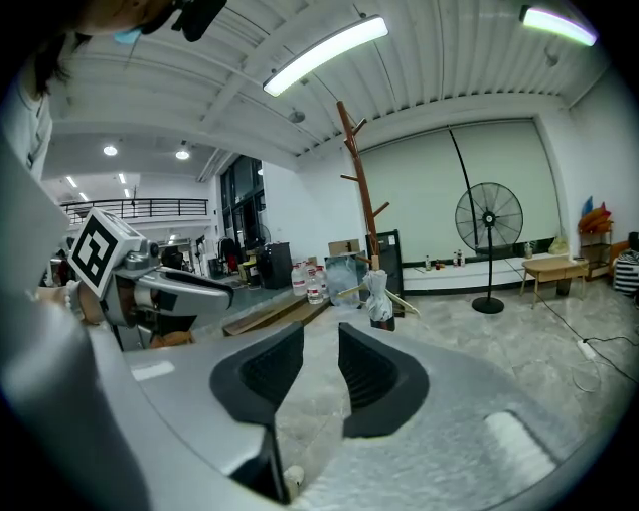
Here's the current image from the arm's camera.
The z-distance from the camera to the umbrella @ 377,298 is 0.60 m.
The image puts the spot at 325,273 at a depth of 2.49 m.
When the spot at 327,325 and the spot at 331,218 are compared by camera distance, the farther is the spot at 331,218.
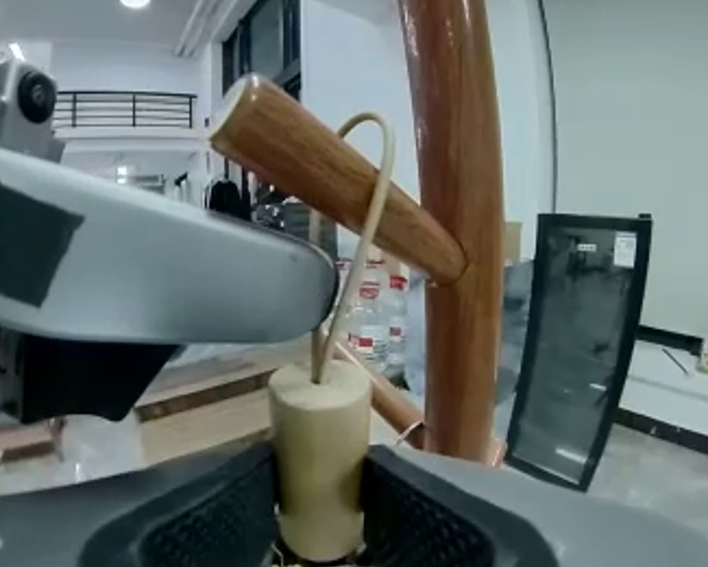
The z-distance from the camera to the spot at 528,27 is 1.49 m.
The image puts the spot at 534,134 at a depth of 1.63 m.
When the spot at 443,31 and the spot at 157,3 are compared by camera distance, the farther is the spot at 157,3.
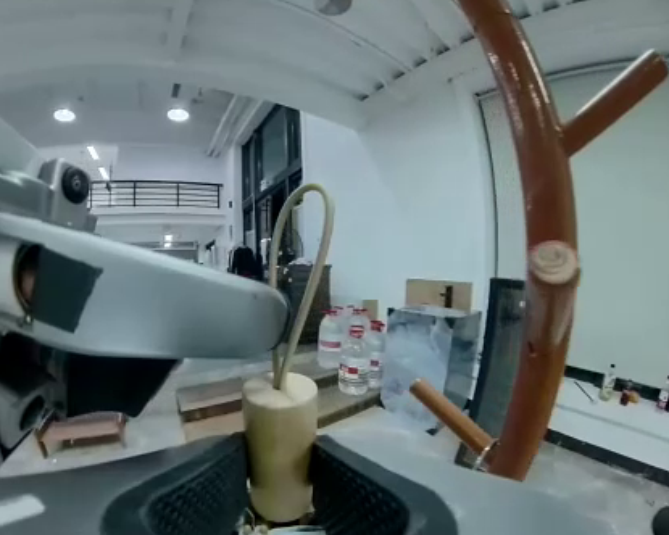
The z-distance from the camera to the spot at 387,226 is 2.43 m.
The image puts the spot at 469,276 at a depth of 1.83 m.
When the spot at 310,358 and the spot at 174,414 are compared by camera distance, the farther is the spot at 310,358.
